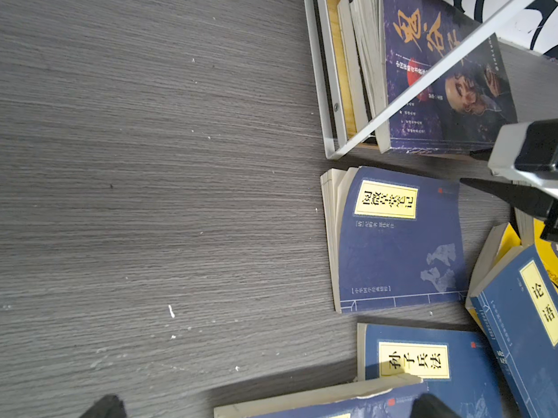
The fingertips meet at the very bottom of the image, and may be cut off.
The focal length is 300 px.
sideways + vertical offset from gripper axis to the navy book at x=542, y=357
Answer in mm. The in-plane displacement from the gripper axis to the navy book at x=542, y=357 amounts to 316 millimeters to the right and 174 millimeters down.
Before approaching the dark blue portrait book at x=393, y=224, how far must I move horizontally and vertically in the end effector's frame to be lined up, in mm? The gripper should go 136 millimeters to the right and 37 millimeters down.
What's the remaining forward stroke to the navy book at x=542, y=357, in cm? 18.4 centimeters.
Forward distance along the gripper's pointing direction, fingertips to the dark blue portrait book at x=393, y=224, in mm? About 223 millimeters, forward only.
